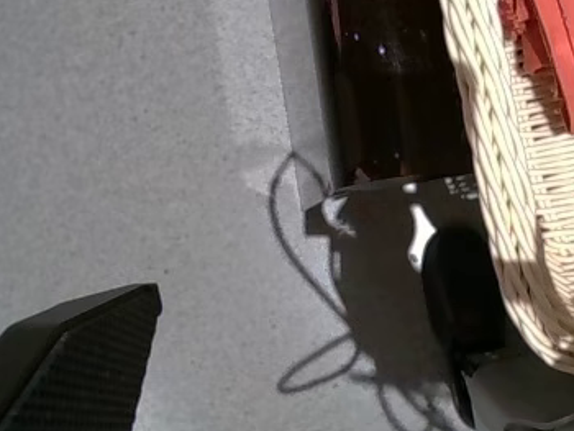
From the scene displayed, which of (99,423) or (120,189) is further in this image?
(120,189)

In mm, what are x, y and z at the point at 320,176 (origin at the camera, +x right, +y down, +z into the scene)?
(29, -32, 540)

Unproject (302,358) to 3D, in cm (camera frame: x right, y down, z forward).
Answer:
(1.4, 12.3, 54.8)

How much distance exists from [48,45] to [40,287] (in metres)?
0.209

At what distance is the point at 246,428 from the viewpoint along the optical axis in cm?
55.9

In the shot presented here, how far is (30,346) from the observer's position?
0.084 metres

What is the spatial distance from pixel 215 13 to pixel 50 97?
16.0 cm

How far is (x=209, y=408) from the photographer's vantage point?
563 millimetres

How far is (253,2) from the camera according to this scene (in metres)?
0.544

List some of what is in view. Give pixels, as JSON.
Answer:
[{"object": "thin cable", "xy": [343, 340]}]

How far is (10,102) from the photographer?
0.582 metres

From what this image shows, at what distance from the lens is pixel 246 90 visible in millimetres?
547

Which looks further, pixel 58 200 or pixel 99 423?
pixel 58 200

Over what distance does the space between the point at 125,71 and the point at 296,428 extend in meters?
0.339

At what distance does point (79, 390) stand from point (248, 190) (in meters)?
0.465

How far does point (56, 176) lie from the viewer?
1.892ft

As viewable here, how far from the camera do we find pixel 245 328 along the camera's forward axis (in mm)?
555

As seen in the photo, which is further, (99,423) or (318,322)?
(318,322)
